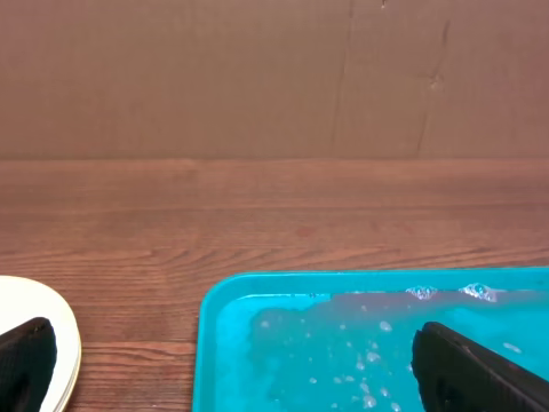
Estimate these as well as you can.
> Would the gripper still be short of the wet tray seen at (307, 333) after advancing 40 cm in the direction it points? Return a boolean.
False
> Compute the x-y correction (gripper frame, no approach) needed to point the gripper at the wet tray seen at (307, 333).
Move the gripper 5.8 cm to the right and 15.2 cm down.
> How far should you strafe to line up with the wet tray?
Something like 5.8 cm to the right.
